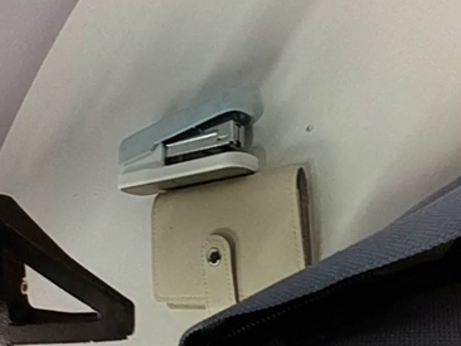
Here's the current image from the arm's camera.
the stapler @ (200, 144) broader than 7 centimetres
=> no
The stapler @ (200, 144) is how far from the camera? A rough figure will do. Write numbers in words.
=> twenty-six centimetres
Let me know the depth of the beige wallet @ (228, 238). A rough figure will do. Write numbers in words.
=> twenty-four centimetres
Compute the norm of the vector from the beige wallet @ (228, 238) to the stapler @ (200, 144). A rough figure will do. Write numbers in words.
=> six centimetres
